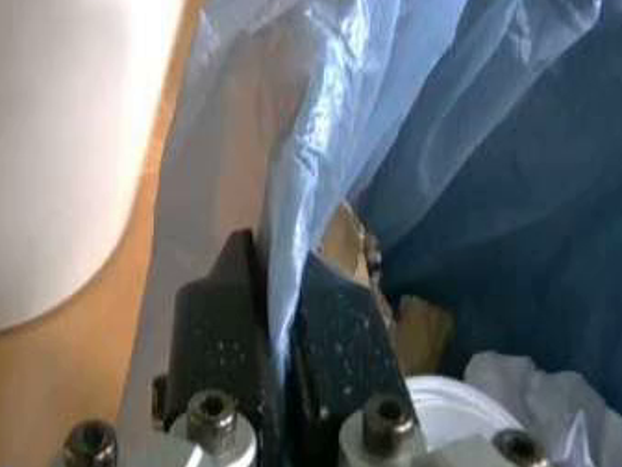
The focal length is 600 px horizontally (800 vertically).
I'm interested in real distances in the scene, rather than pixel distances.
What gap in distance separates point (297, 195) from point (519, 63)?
4.50 inches

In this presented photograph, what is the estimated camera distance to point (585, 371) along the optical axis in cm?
25.8

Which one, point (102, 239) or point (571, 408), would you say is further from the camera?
point (102, 239)

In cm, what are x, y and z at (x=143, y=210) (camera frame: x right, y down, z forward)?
(-15.1, -1.6, 52.7)

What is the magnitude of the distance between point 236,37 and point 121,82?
270 mm

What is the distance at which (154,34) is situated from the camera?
38.0 centimetres

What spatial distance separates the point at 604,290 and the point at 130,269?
36.1 centimetres

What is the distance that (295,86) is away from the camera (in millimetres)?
113

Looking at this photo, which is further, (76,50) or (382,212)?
(76,50)

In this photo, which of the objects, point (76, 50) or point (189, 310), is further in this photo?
point (76, 50)

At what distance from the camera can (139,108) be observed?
0.413 metres

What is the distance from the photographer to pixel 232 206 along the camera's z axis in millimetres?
134

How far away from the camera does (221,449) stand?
0.278 feet

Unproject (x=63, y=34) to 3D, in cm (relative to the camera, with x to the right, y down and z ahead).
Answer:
(-13.2, -8.0, 30.9)

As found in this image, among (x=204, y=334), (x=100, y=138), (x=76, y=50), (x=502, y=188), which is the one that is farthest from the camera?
(x=100, y=138)

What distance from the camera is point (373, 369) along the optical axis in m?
0.100

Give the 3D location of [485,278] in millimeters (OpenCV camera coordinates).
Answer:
(70, 14, 258)

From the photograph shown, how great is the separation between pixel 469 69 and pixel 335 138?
9.3 cm

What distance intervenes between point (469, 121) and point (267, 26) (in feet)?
0.349

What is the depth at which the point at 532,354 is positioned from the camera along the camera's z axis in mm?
267

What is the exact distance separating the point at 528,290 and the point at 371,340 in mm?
169

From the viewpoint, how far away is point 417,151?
0.216 meters

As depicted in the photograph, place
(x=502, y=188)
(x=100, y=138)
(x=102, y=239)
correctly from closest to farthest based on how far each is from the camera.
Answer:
(x=502, y=188) → (x=100, y=138) → (x=102, y=239)
